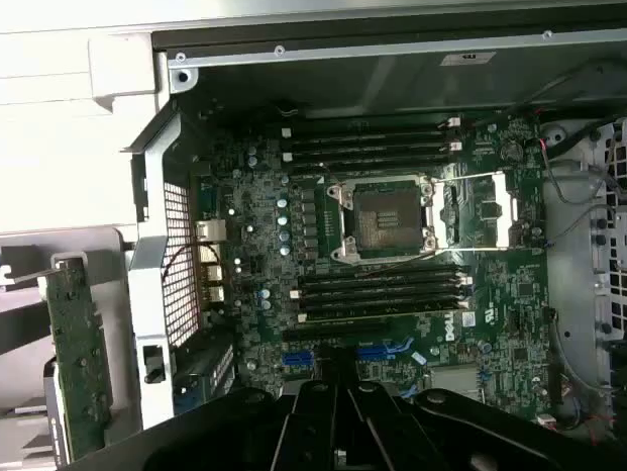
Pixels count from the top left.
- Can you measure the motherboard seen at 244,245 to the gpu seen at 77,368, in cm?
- 16.2 centimeters.
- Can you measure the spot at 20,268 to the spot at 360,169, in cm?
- 30.5 centimeters.
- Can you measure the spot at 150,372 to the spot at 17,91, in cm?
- 32.2 centimeters.
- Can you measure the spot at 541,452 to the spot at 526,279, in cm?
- 31.3 centimeters.
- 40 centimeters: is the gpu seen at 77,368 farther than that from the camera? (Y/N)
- N.
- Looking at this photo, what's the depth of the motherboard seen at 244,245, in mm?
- 348 millimeters.
